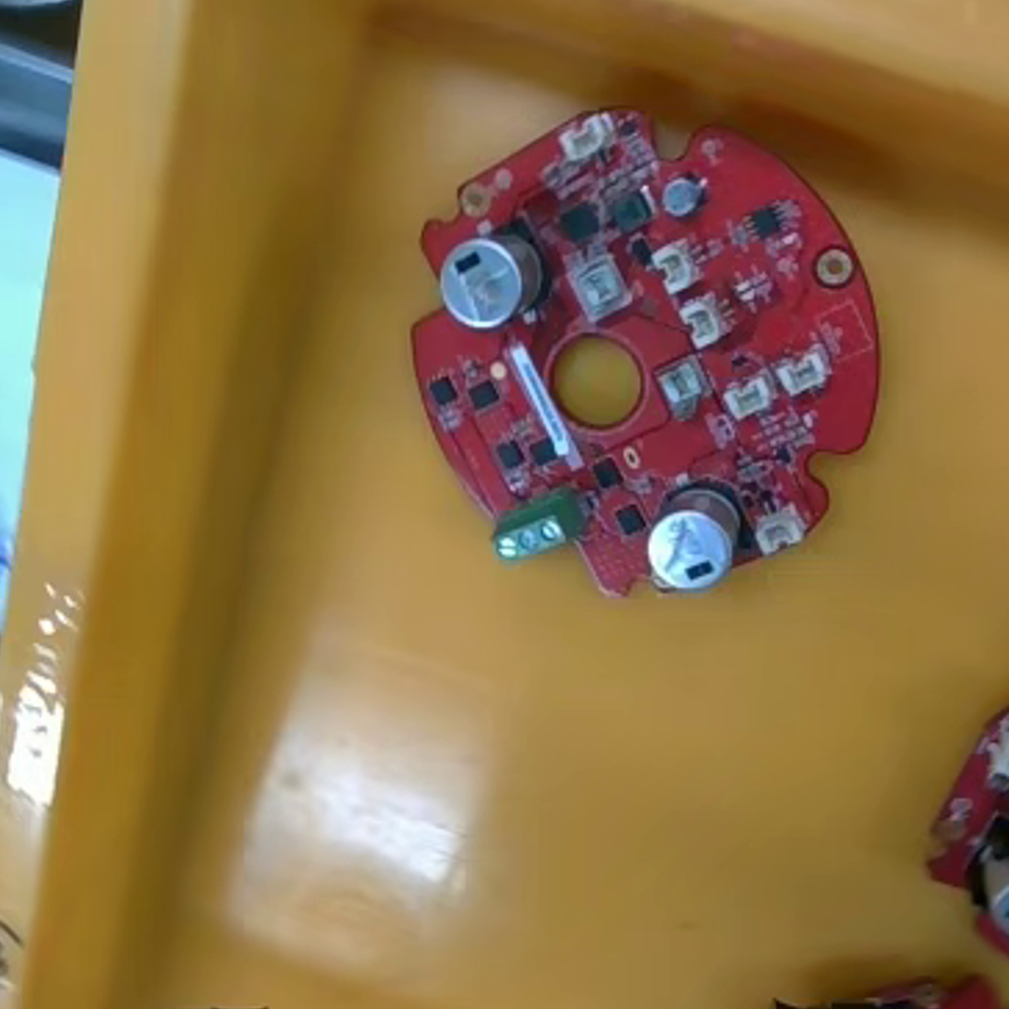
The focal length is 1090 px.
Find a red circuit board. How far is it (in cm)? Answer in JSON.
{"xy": [777, 281], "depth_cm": 19.9}
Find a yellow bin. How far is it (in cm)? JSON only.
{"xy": [511, 927], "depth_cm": 26.5}
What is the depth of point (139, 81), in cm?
16.1
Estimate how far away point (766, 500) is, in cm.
21.3
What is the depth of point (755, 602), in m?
0.231
